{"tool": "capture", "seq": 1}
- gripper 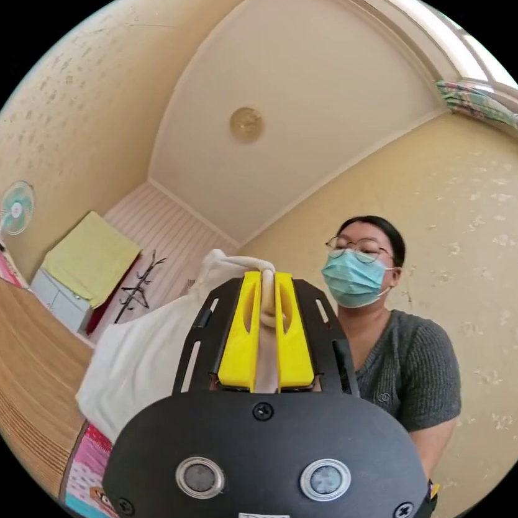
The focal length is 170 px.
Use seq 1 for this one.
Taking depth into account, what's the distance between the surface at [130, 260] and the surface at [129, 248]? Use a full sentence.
The 3D distance between the surface at [130, 260] and the surface at [129, 248] comes to 0.6 ft.
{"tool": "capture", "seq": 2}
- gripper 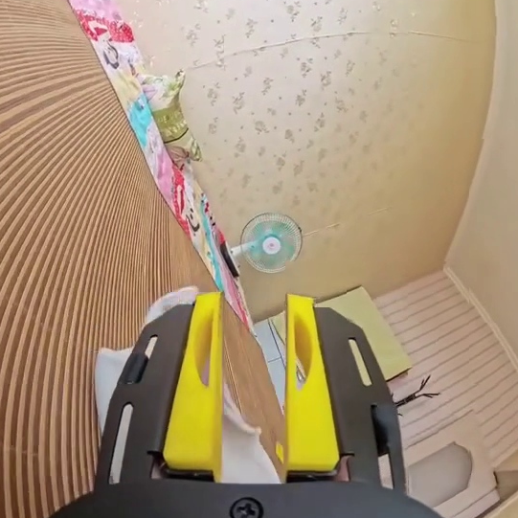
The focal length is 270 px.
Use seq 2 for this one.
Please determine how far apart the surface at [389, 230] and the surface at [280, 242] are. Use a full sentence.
The estimated distance from the surface at [280, 242] to the surface at [389, 230] is 4.9 ft.
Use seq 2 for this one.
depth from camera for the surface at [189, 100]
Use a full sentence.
The z-distance from the camera to the surface at [189, 100] is 5.1 ft.
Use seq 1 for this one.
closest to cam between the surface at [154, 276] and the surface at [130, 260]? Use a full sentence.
The surface at [154, 276] and the surface at [130, 260] differ in depth, and the closer of them is the surface at [130, 260].
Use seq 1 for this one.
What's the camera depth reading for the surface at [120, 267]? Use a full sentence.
The surface at [120, 267] has a depth from the camera of 7.3 ft.
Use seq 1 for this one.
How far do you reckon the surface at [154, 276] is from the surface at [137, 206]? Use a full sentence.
In the real scene, the surface at [154, 276] and the surface at [137, 206] are separated by 5.0 ft, point to point.
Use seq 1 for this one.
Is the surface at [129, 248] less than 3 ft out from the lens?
no
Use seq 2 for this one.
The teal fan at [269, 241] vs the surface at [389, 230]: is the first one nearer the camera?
yes
